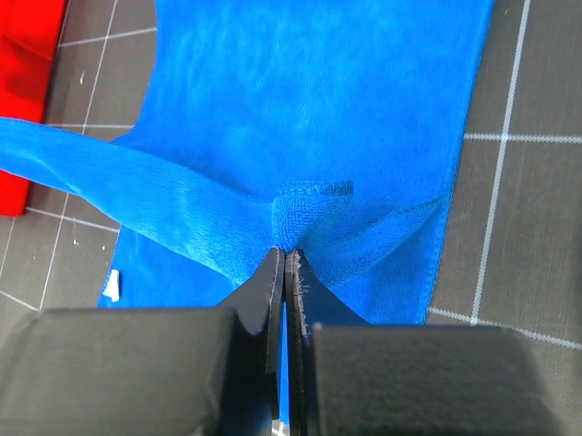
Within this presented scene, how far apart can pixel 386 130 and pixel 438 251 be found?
0.086m

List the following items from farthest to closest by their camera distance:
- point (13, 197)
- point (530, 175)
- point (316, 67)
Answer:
point (13, 197)
point (316, 67)
point (530, 175)

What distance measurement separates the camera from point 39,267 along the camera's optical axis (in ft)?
1.355

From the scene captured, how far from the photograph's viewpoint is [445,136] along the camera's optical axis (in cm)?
22.0

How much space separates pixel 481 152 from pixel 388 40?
3.96 inches

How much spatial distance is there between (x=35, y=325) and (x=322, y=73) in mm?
267

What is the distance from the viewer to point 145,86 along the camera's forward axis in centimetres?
37.5

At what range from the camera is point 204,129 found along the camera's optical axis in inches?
12.49

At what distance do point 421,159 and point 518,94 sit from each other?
0.066 m

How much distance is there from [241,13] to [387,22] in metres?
0.138

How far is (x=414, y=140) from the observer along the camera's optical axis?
0.229m

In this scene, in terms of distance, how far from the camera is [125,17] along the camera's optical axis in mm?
410

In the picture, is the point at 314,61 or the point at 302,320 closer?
the point at 302,320

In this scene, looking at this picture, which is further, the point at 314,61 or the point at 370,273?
the point at 314,61

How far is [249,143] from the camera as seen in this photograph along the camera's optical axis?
0.953 ft

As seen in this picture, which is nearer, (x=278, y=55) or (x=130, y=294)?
(x=278, y=55)

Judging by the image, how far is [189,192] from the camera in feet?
0.692

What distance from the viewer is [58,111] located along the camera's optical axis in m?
0.445

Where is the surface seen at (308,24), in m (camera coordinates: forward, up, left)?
(0.282, 0.152, -0.014)

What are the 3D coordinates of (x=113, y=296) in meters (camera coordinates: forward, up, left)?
(0.335, -0.073, 0.165)

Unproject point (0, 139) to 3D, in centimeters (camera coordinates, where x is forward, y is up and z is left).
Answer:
(22.3, 4.9, 18.1)

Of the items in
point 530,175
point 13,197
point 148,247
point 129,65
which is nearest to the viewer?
point 530,175

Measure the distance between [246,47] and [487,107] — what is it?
198 mm
